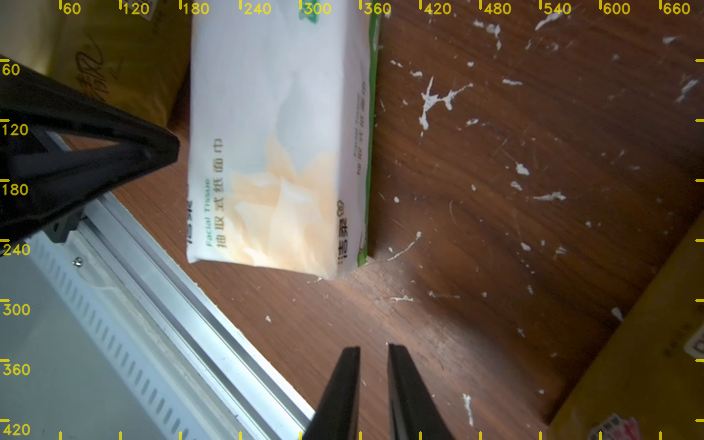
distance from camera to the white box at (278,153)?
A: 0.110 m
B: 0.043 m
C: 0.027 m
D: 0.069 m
A
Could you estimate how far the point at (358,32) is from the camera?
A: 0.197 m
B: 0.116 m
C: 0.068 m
B
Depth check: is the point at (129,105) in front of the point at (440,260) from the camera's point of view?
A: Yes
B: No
B
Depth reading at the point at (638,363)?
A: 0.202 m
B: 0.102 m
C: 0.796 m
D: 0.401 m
B
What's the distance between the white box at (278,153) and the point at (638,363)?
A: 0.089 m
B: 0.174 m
B
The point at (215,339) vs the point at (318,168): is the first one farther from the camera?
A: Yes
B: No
A
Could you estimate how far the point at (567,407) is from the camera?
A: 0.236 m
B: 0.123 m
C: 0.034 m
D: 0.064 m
B
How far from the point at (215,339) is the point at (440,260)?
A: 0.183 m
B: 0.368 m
A
